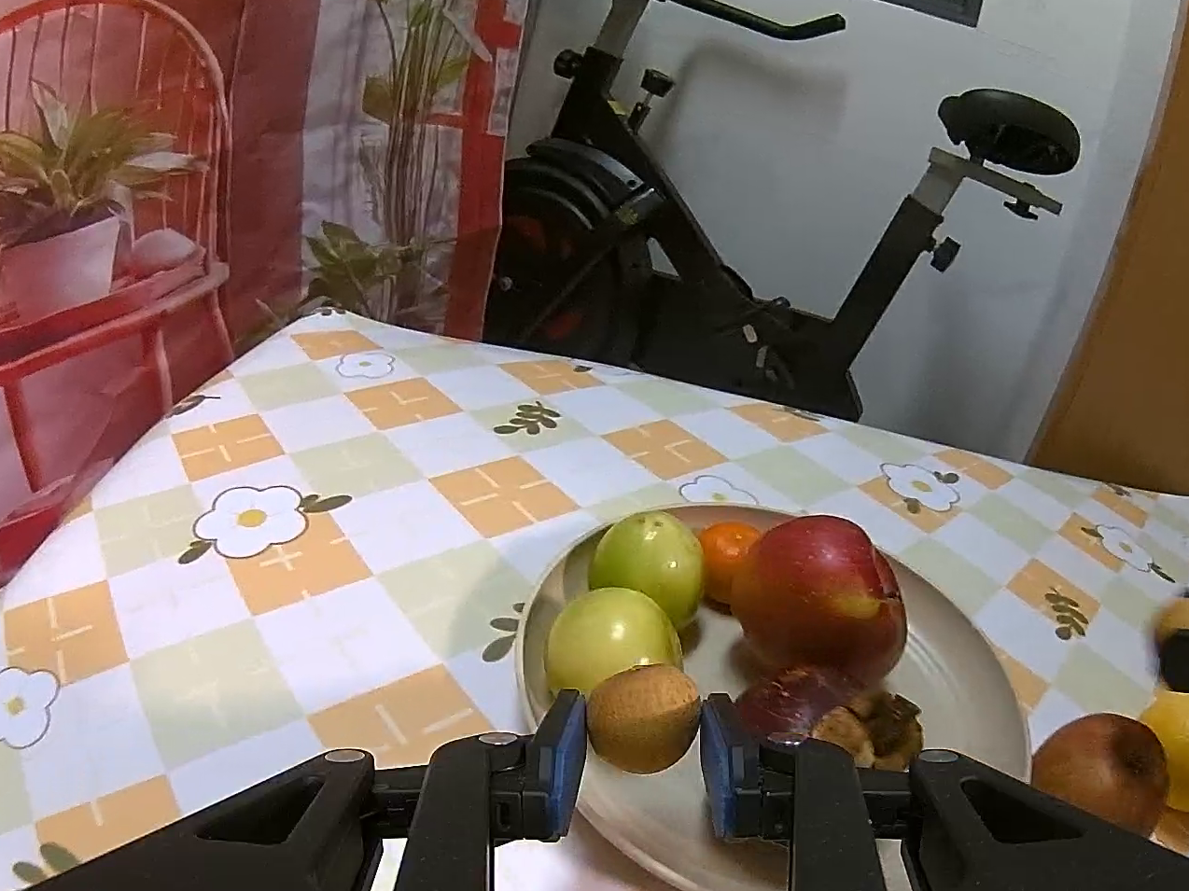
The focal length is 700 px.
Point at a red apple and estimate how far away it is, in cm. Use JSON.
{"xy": [816, 595], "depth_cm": 22.3}
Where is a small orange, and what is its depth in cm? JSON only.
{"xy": [722, 540], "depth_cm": 28.3}
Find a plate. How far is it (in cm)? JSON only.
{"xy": [654, 818], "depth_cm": 20.7}
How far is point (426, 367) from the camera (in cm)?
43.4
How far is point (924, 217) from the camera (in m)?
0.845
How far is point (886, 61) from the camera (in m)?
0.962
